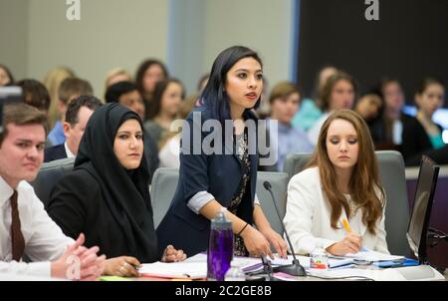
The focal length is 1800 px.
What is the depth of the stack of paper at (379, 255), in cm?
697.7
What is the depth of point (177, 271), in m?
6.055
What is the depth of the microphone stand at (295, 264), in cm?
622.1
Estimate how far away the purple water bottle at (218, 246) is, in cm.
574.2
